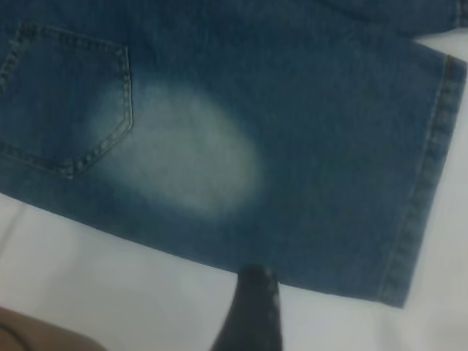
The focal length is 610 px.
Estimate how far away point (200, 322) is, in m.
0.462
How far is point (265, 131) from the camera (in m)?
0.483
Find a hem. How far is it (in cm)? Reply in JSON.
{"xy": [398, 274], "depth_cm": 43.4}
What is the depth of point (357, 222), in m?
0.449
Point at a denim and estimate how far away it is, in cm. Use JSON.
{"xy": [227, 107], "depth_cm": 49.7}
